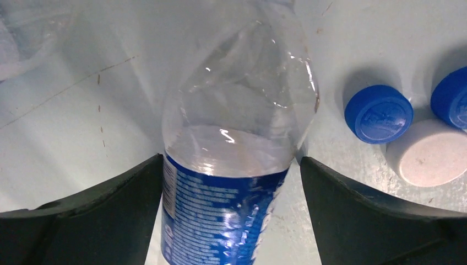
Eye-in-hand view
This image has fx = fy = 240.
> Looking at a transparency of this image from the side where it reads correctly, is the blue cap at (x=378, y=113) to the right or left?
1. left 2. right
2
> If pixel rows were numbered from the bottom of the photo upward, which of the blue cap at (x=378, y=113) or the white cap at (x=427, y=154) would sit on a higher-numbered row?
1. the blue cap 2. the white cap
1
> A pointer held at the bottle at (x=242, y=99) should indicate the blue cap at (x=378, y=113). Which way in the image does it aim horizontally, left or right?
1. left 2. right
2
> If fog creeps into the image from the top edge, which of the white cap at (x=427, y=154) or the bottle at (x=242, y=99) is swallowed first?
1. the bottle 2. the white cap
1
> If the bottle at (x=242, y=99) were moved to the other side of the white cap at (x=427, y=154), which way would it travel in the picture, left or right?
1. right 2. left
1
